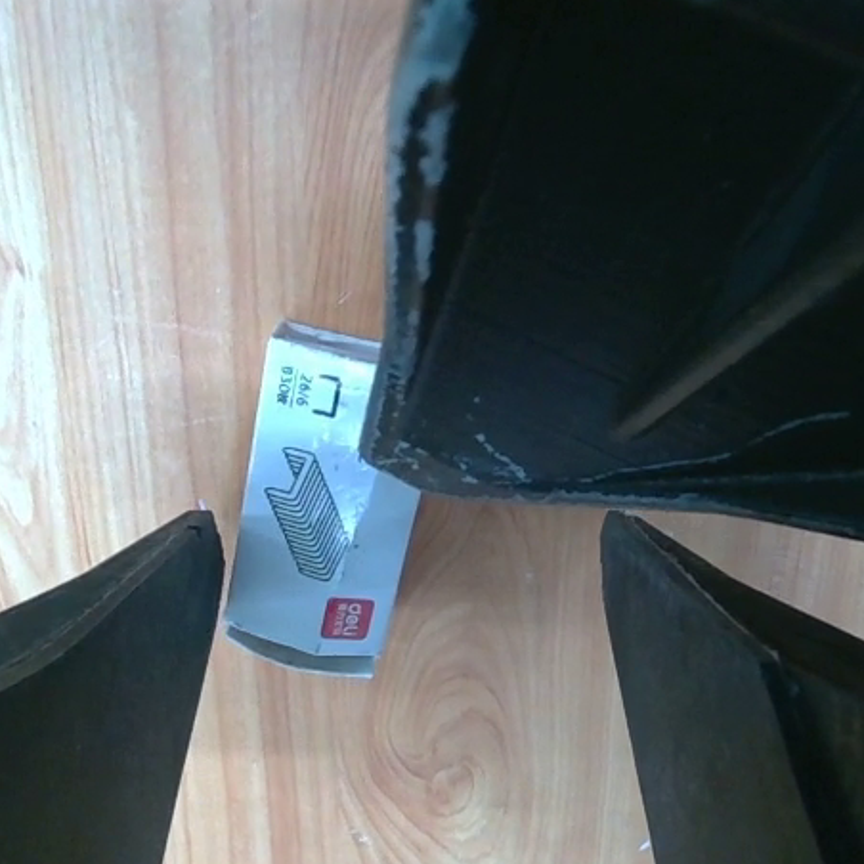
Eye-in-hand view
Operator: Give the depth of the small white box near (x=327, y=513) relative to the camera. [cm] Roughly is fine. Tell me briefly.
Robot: Looks like 14 centimetres.
